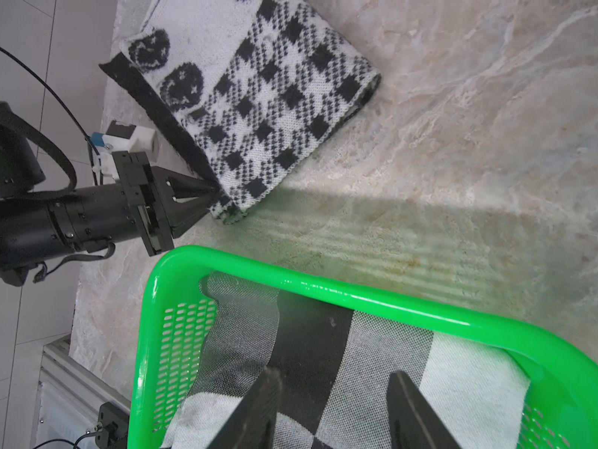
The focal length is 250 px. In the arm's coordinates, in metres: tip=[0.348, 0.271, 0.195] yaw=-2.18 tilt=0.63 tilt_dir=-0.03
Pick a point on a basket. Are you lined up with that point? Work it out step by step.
Basket: pixel (411, 308)
Where the gripper would land, going straight down: (382, 316)
Error right in the image ≈ 0.019 m
Error up in the image ≈ 0.007 m
Image right, in the arm's axes = (cos(yaw), sin(yaw)) = (cos(-2.18), sin(-2.18)) = (-0.572, -0.820)
Image up, in the arm's axes = (-sin(yaw), cos(yaw)) = (0.820, -0.572)
Move = error right × image right + error up × image up = 0.019 × (-0.572, -0.820) + 0.007 × (0.820, -0.572) = (-0.005, -0.020) m
New position = tip + move = (0.348, 0.271) + (-0.005, -0.020) = (0.343, 0.251) m
Length of the move = √((-0.005)² + (-0.020)²) = 0.021 m
Lined up (within 0.02 m)? 0.021 ≥ 0.02, so no
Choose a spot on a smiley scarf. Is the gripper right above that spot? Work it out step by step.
Smiley scarf: pixel (271, 105)
Where the gripper would land, going straight down: (382, 316)
Error right in the image ≈ -0.149 m
Error up in the image ≈ 0.202 m
Image right, in the arm's axes = (cos(yaw), sin(yaw)) = (cos(-2.18), sin(-2.18)) = (-0.572, -0.820)
Image up, in the arm's axes = (-sin(yaw), cos(yaw)) = (0.820, -0.572)
Move = error right × image right + error up × image up = -0.149 × (-0.572, -0.820) + 0.202 × (0.820, -0.572) = (0.251, 0.007) m
New position = tip + move = (0.348, 0.271) + (0.251, 0.007) = (0.599, 0.278) m
Length of the move = √(0.251² + 0.007²) = 0.251 m
Lined up (within 0.02 m)? 0.251 ≥ 0.02, so no
